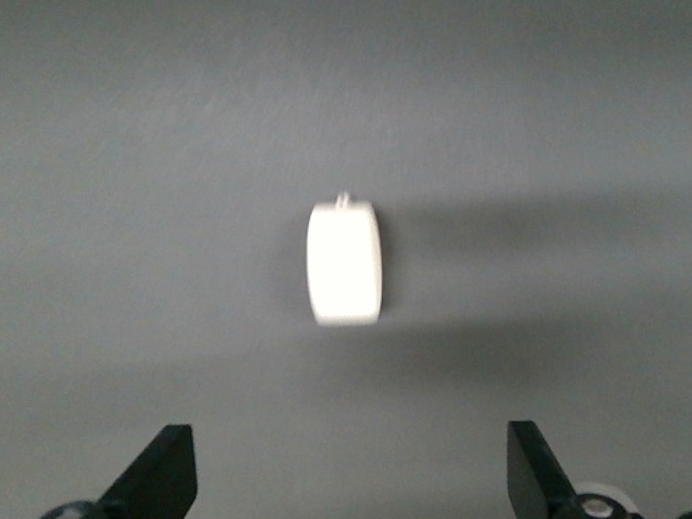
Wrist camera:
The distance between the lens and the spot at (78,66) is 30.6 centimeters.
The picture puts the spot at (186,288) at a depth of 32.7 centimeters.
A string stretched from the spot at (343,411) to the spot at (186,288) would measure 12.0 centimeters.
